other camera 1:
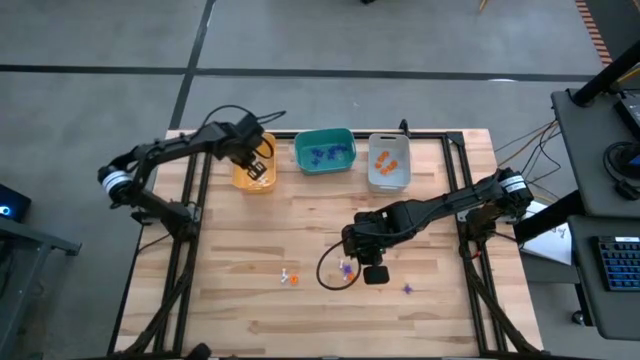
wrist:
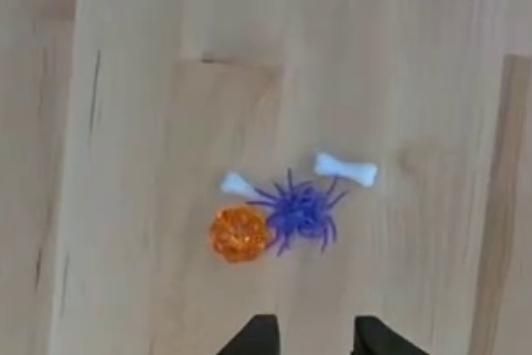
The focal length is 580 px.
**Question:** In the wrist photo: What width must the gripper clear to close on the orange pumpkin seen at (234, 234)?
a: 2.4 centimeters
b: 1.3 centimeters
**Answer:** a

